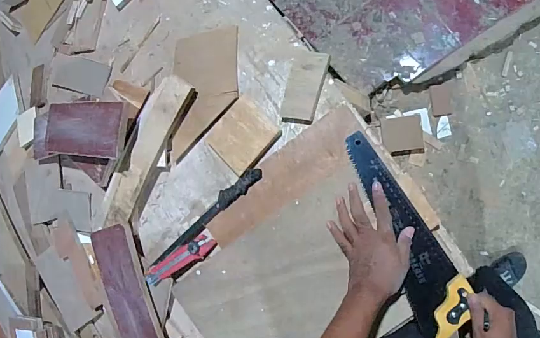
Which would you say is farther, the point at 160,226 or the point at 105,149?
the point at 160,226

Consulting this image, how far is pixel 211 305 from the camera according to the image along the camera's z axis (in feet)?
2.204

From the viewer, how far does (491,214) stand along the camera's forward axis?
1185 millimetres

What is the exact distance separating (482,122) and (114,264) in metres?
1.161

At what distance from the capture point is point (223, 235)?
0.682m

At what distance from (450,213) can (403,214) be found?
81.6 cm

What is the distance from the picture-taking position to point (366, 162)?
580 mm

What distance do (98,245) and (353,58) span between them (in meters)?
0.902

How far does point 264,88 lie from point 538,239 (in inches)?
43.55

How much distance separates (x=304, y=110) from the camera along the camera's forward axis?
62.7 centimetres

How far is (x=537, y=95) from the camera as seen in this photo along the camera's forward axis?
1106 millimetres

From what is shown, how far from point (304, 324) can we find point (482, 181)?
897 millimetres

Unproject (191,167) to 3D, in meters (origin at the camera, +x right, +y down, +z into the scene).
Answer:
(-0.142, -0.006, 0.698)

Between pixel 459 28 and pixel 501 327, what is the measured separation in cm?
95.2

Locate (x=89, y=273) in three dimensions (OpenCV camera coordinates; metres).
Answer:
(-0.402, 0.193, 0.761)

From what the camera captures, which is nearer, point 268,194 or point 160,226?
point 268,194

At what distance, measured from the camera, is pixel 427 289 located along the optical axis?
55.2cm

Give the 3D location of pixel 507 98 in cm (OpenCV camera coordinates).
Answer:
(77.2, -27.2, 113.6)

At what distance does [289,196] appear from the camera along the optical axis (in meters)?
0.640

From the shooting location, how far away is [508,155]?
1.146 metres
